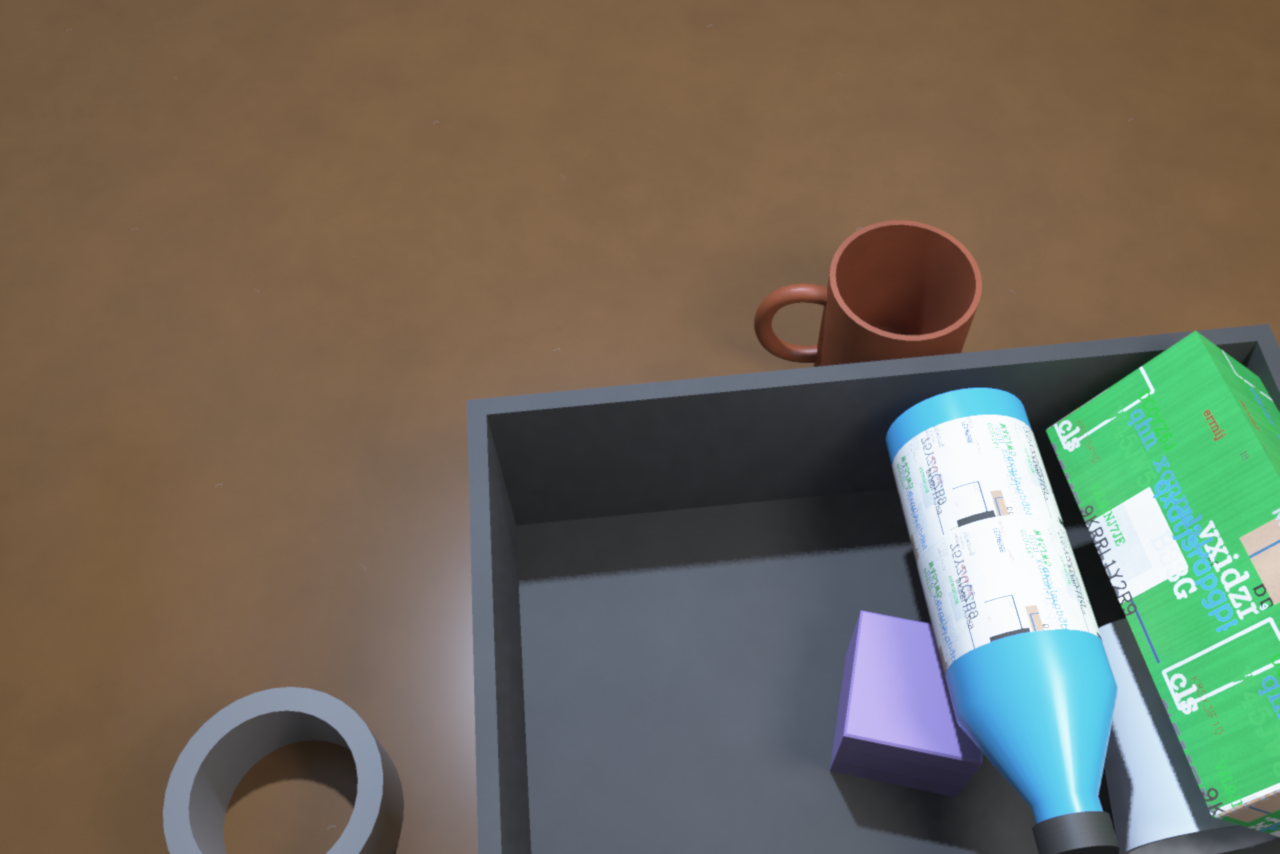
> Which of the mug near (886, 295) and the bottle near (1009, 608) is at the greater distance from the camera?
The mug.
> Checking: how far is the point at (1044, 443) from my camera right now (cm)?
63.5 centimeters.
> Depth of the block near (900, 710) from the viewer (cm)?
53.9 centimeters.
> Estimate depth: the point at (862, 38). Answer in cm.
84.8 centimeters.
